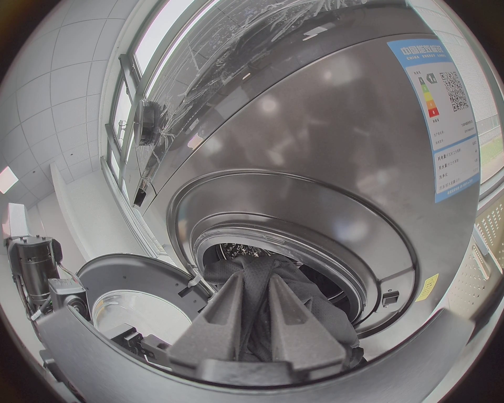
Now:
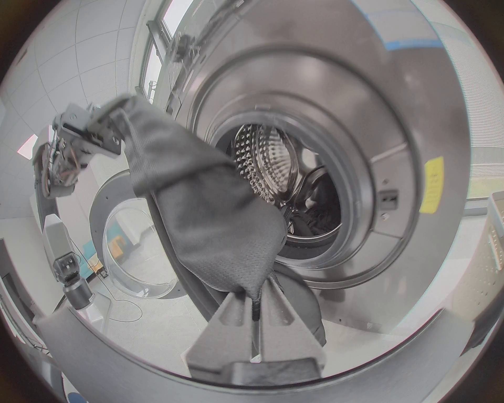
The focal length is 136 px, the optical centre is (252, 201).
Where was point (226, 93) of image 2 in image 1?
[220, 203]
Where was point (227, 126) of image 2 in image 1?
[225, 239]
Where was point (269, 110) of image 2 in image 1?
[283, 240]
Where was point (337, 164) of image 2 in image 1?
[351, 285]
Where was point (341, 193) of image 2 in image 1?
[351, 300]
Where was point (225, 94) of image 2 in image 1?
[218, 205]
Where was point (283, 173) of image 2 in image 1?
hidden
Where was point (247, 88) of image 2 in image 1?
[251, 209]
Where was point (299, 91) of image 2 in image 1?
[323, 229]
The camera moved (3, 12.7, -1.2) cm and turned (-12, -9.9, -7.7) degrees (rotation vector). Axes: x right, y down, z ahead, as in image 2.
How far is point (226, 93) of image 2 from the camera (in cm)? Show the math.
In image 1: (220, 203)
Lens distortion: too large to triangulate
Depth by eye ≈ 16.7 cm
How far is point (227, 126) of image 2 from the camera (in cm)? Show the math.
In image 1: (225, 239)
Lens distortion: too large to triangulate
Depth by eye ≈ 19.6 cm
